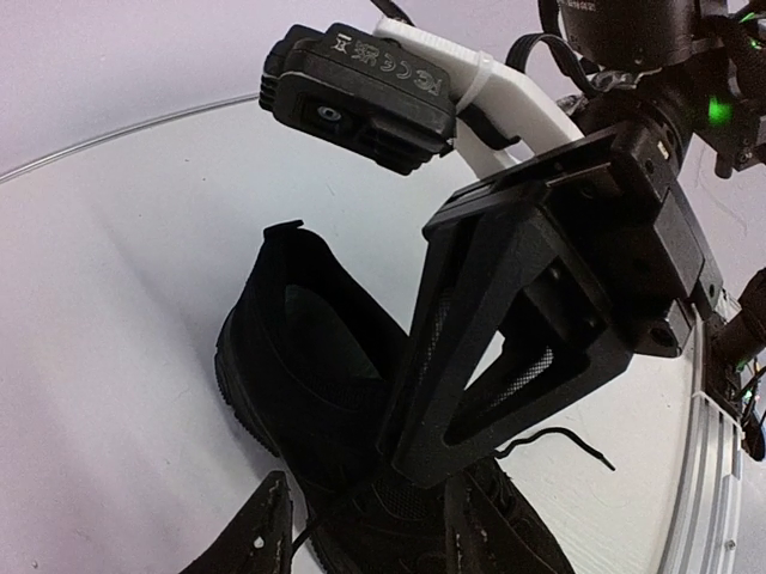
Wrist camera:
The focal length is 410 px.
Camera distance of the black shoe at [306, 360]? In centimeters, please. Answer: 18.2 cm
